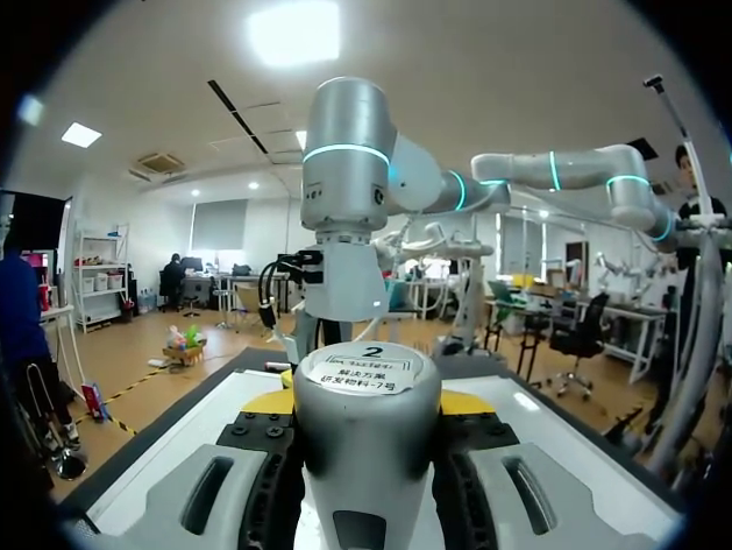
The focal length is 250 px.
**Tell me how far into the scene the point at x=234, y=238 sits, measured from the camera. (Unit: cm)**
466.4 cm.

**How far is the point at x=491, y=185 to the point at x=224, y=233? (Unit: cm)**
535.7 cm.

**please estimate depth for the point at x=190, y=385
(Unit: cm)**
153.2 cm.

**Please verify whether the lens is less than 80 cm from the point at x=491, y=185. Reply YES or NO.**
YES.

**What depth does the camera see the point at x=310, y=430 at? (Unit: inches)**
2.6 in.

